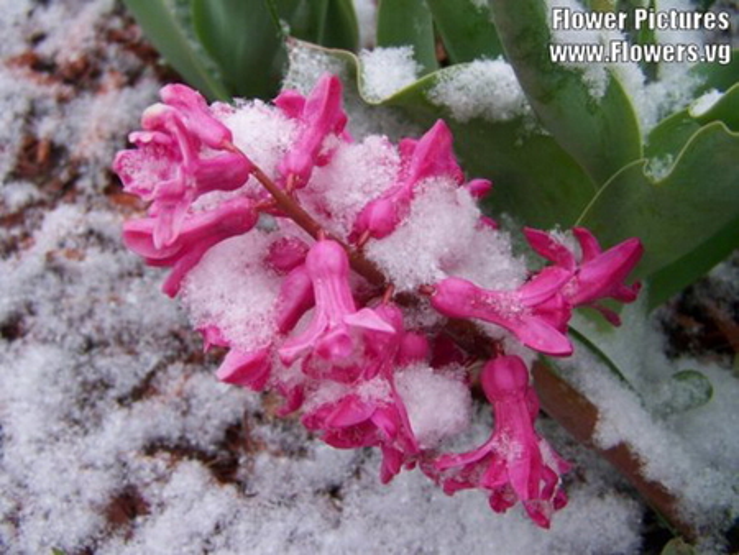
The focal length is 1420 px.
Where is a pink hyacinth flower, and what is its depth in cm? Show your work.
Location: (509, 450)
Edges: (500, 357), (537, 524)
Span in pixels = √((537 - 500)² + (524 - 357)²) = 171 px
Physical span ≈ 3.2 cm
Distance from the camera = focal length × physical span / span in pixels = 1420 × 3.2 / 171 = 26.6 cm
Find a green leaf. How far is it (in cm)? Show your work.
Location: (495, 151)
Edges: (301, 46), (580, 210)
Span in pixels = √((580 - 301)² + (210 - 46)²) = 324 px
Physical span ≈ 6.7 cm
Distance from the camera = focal length × physical span / span in pixels = 1420 × 6.7 / 324 = 29.4 cm
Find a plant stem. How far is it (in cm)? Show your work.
Location: (542, 378)
Edges: (253, 171), (693, 529)
Span in pixels = √((693 - 253)² + (529 - 171)²) = 567 px
Physical span ≈ 12.1 cm
Distance from the camera = focal length × physical span / span in pixels = 1420 × 12.1 / 567 = 30.3 cm
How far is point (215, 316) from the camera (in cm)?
26.5
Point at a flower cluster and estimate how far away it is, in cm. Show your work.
Location: (360, 283)
Edges: (133, 135), (567, 465)
Span in pixels = √((567 - 133)² + (465 - 135)²) = 545 px
Physical span ≈ 10.1 cm
Distance from the camera = focal length × physical span / span in pixels = 1420 × 10.1 / 545 = 26.3 cm
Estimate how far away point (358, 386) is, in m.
0.25
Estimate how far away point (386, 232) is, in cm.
26.0
